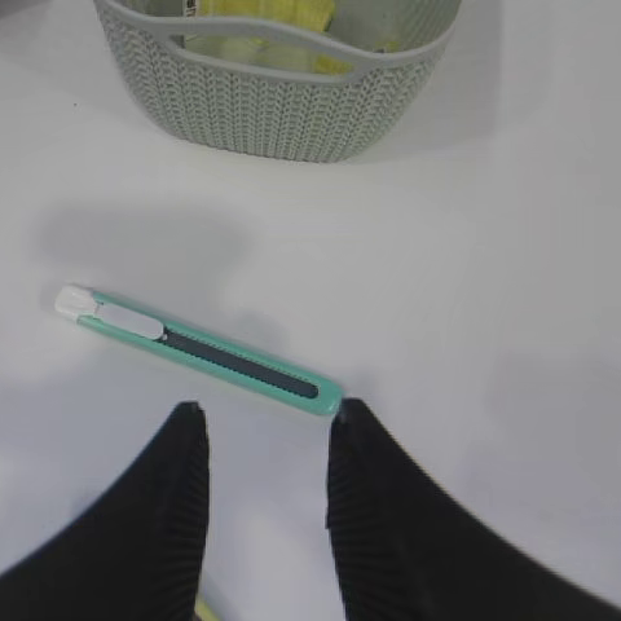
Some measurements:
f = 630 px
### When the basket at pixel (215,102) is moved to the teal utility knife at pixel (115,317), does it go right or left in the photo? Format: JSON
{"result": "left"}

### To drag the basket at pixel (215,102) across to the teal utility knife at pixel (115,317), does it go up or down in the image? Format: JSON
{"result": "down"}

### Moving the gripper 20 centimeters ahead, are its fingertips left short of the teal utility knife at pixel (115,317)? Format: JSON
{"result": false}

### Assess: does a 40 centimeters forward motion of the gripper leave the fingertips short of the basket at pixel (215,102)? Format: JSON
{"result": false}

